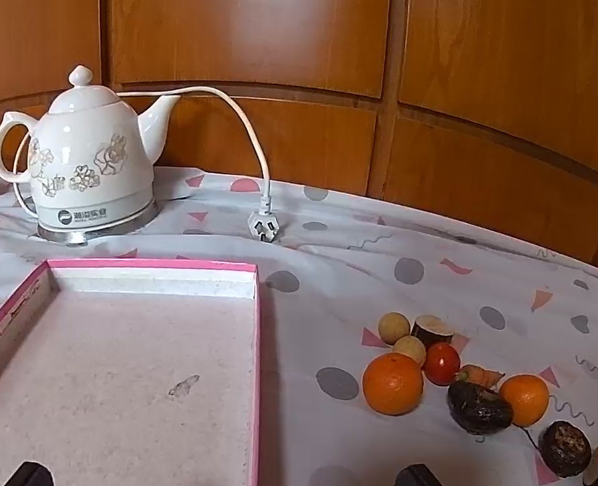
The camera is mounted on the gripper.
For this image, determine the depth of pixel <300, 413>. In mm, please. A rough figure will do.
Roughly 225mm.

Report the depth value at pixel <420, 348>. In mm, please. A rough figure will do.
Roughly 278mm.

Give me the direct distance from pixel <54, 167> to pixel <300, 413>. In mm, please. A rough figure will do.
Roughly 344mm.

Which one is more in the foreground, pixel <430, 32> or pixel <54, 167>?
Pixel <54, 167>.

What's the as-the-crow-flies distance from pixel <215, 50> to pixel <18, 29> (mm)? A rough figure will do.
Roughly 327mm.

